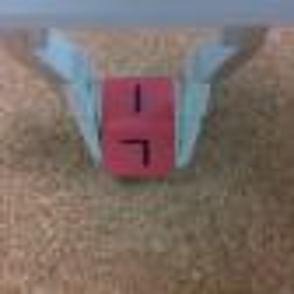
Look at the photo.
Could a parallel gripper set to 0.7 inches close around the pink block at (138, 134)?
No

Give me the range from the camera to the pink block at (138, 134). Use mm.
174

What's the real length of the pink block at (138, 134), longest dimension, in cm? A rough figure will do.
5

